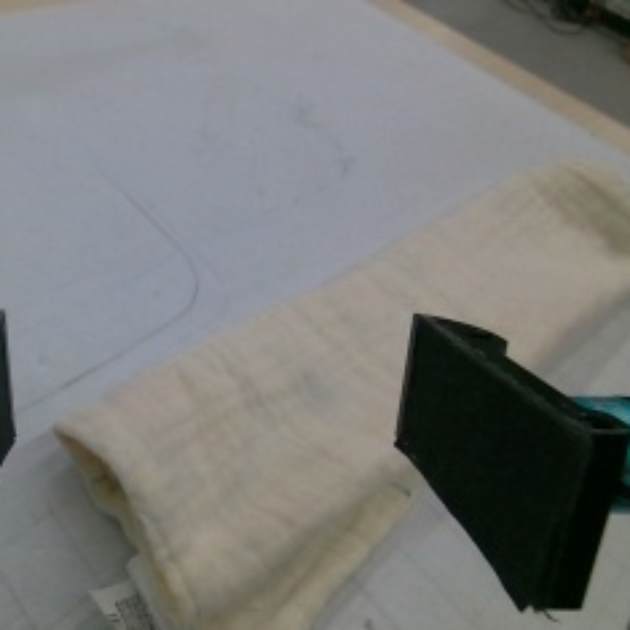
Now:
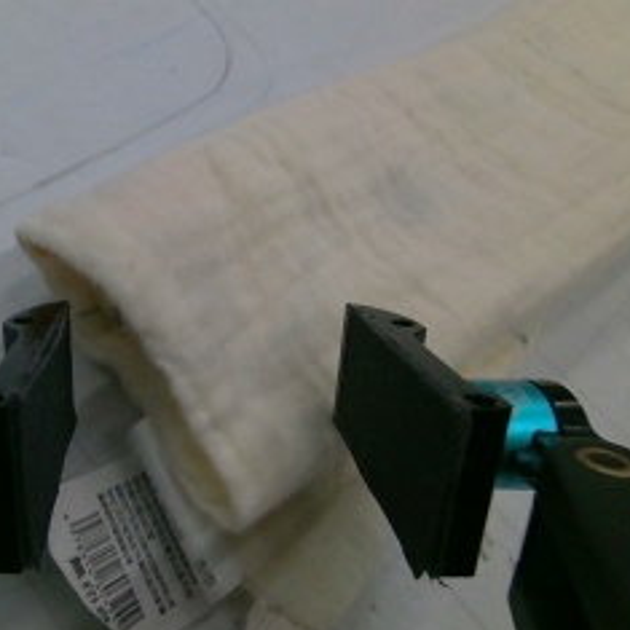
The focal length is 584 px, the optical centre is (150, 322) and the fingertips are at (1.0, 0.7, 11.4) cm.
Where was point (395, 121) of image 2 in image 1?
[309, 337]
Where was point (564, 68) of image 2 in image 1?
[431, 291]
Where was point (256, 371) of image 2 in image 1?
[209, 517]
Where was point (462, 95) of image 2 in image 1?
[357, 315]
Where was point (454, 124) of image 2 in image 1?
[351, 337]
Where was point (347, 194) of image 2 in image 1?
[274, 391]
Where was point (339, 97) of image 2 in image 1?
[269, 321]
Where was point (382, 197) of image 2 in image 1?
[299, 392]
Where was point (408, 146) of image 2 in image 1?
[318, 354]
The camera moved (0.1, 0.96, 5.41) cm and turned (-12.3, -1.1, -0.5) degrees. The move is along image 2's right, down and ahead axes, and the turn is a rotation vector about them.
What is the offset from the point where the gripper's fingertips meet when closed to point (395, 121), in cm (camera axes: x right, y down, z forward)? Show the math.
In image 1: (309, 337)
Lens distortion: small
Corrected for the turn = (309, 337) rotated by (12.3, 1.1, 0.5) degrees = (324, 212)
Shift in y = 212 - 121 = 91 px
Pixels from centre = 212 - 322 = -110 px
Depth = (focal length * move down - pixels from centre * move ahead) / shift = (584 * 0.96 - (-110) * 5.41) / 91 = (560.64 - (-595.1)) / 91 = 1155.74 / 91 = 12.7 cm
Right of the camera = (x - centre x) * depth / focal length = (395 - 150) * 12.7 / 584 = 5.3 cm
Down from the camera = (y - centre y) * depth / focal length = (121 - 322) * 12.7 / 584 = -4.4 cm
Offset = (right, down, depth) - fingertips = (5.3, -4.4, 12.7) - (1.0, 0.7, 11.4) = (4.3, -5.1, 1.3) cm
If I closed now, would that point be between the fingertips? no
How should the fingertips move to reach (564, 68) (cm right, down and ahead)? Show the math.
In image 1: (431, 291)
Lens distortion: small
Corrected for the turn = (431, 291) rotated by (12.3, 1.1, 0.5) degrees = (456, 164)
Shift in x = 456 - 564 = -108 px
Pixels from centre = 456 - 150 = 306 px
Depth = (focal length * move right - pixels from centre * move ahead) / shift = (584 * 0.1 - 306 * 5.41) / (-108) = (58.4 - 1655.46) / (-108) = -1597.06 / (-108) = 14.8 cm
Right of the camera = (x - centre x) * depth / focal length = (564 - 150) * 14.8 / 584 = 10.5 cm
Down from the camera = (y - centre y) * depth / focal length = (68 - 322) * 14.8 / 584 = -6.4 cm
Offset = (right, down, depth) - fingertips = (10.5, -6.4, 14.8) - (1.0, 0.7, 11.4) = (9.5, -7.1, 3.4) cm
If I closed now, would that point be between the fingertips? no
